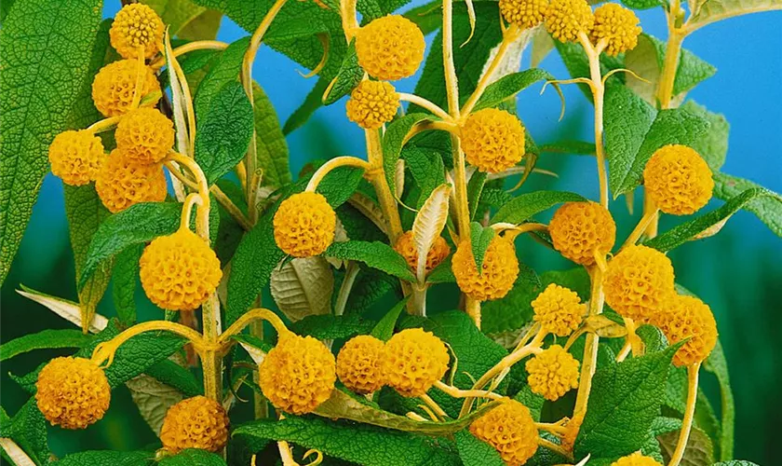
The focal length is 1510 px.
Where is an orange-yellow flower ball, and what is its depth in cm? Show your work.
Location: (180, 270)
Endpoints: (141, 282), (219, 259)
Size in the image = √((219 - 141)² + (282 - 259)²) = 81 px
Actual size ≈ 1.9 cm
Distance from the camera = focal length · actual size / size in the image = 1510 · 1.9 / 81 = 35.4 cm
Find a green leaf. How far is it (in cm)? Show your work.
Location: (223, 131)
Endpoints: (209, 184), (237, 82)
Size in the image = √((237 - 209)² + (184 - 82)²) = 106 px
Actual size ≈ 2.9 cm
Distance from the camera = focal length · actual size / size in the image = 1510 · 2.9 / 106 = 41.3 cm
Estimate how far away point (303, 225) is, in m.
0.374
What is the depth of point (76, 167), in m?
0.386
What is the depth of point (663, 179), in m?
0.398
